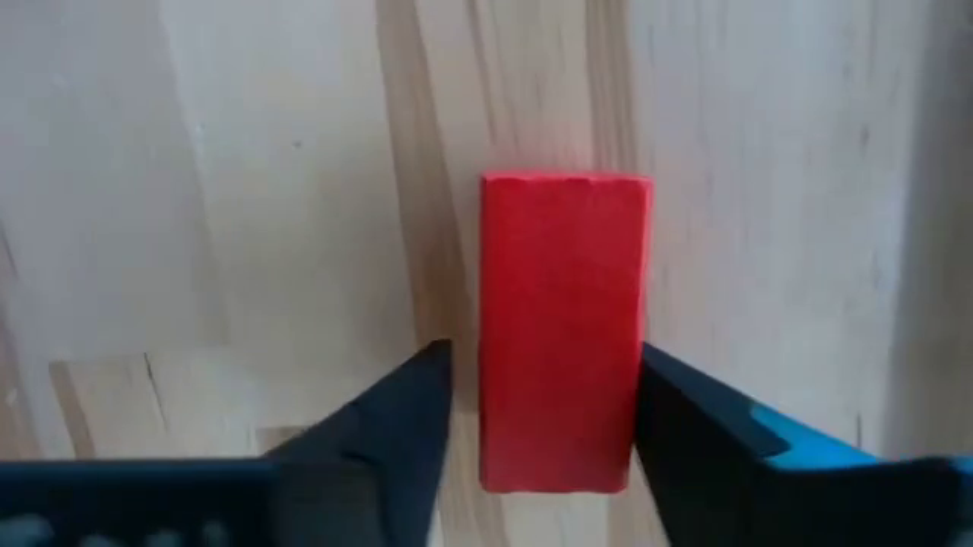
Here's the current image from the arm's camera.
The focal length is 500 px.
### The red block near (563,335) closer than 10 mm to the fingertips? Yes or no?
no

